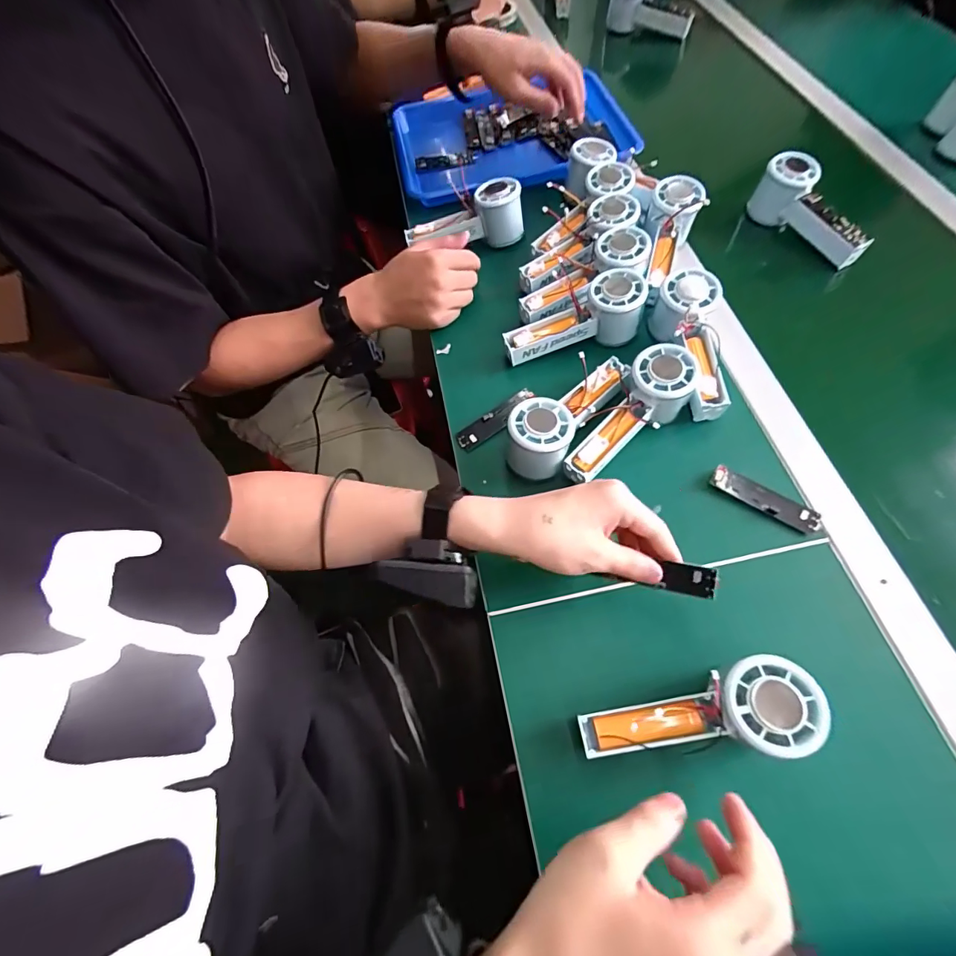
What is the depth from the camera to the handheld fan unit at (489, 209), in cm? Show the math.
Opposite edges: (404, 233), (524, 225)
Physical size across the line of sight: about 15.0 cm
Apparent size = sqrt((524 - 404)^2 + (233 - 225)^2) = 120 px
Focal length: about 450 px
Depth = focal length * physical size / apparent size = 450 * 15.0 / 120 = 56.2 cm
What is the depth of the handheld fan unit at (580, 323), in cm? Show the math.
Opposite edges: (512, 365), (647, 281)
Physical size across the line of sight: about 17.1 cm
Apparent size = sqrt((647 - 512)^2 + (365 - 281)^2) = 159 px
Depth = focal length * physical size / apparent size = 450 * 17.1 / 159 = 48.4 cm
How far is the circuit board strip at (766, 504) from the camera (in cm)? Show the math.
Opposite edges: (711, 473), (823, 529)
Physical size across the line of sight: about 11.1 cm
Apparent size = sqrt((823 - 711)^2 + (529 - 473)^2) = 125 px
Depth = focal length * physical size / apparent size = 450 * 11.1 / 125 = 40.0 cm
